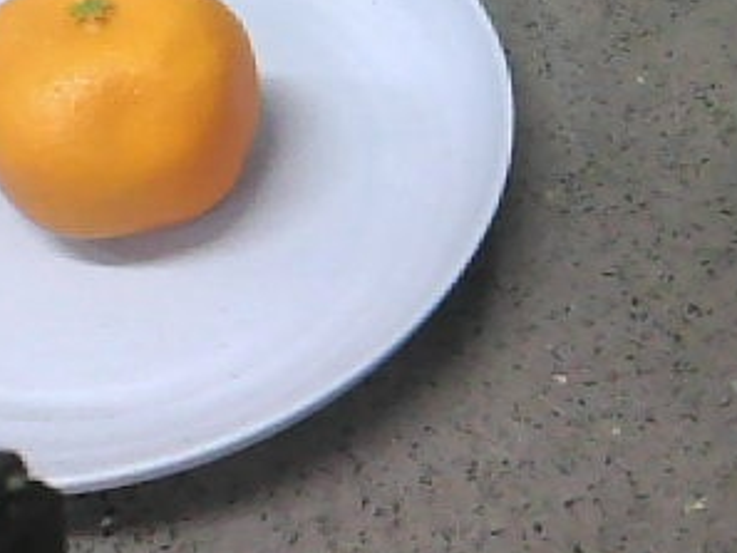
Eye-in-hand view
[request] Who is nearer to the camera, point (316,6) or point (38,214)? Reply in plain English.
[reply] Closer: point (38,214)
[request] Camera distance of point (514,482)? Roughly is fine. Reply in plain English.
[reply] It's 289 millimeters away.
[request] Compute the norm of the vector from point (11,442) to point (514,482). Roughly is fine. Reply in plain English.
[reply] The distance is about 118 millimeters.
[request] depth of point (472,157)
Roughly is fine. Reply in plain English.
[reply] Close to 326 millimeters.
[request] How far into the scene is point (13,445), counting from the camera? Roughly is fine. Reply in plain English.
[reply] Somewhere near 291 millimeters.
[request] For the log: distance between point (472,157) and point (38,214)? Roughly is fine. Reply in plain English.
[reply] Roughly 115 millimeters in a straight line.
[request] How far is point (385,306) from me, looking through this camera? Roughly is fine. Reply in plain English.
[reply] Looks like 306 millimeters.
